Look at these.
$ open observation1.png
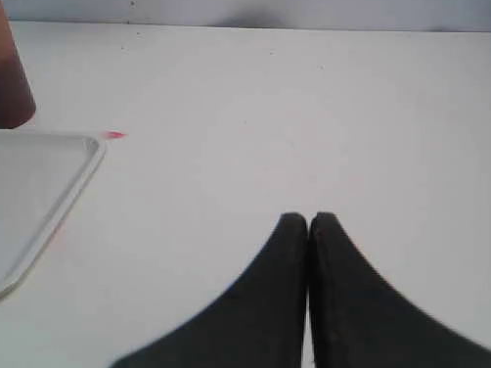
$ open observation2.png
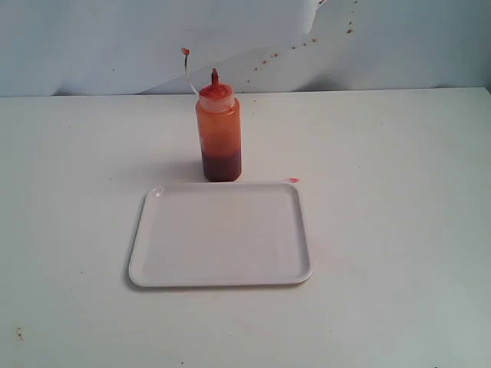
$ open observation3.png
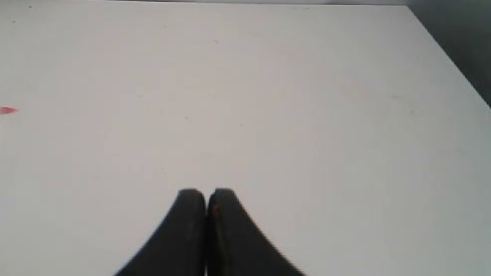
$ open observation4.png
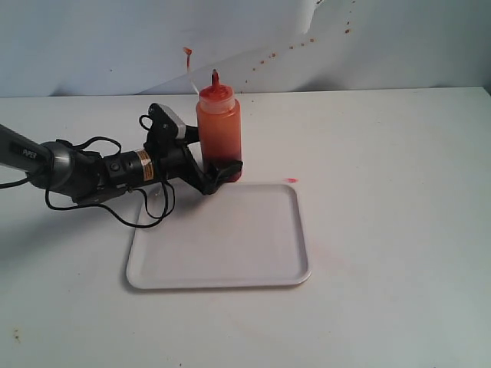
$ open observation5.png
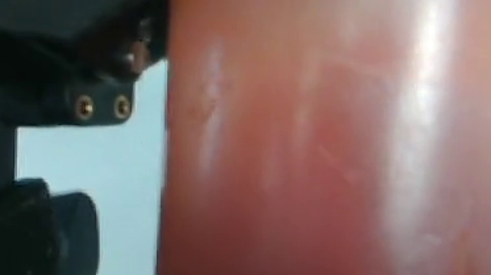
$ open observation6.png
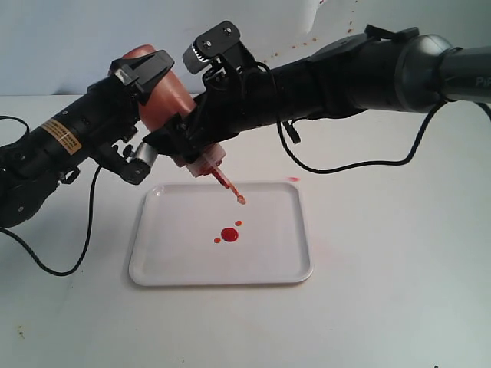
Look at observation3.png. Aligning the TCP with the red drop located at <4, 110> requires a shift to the left.
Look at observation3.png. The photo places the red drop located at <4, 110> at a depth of 0.475 metres.
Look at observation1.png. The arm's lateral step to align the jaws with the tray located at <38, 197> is 0.212 metres to the left.
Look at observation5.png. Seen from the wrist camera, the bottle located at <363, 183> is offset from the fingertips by 0.005 metres to the right.
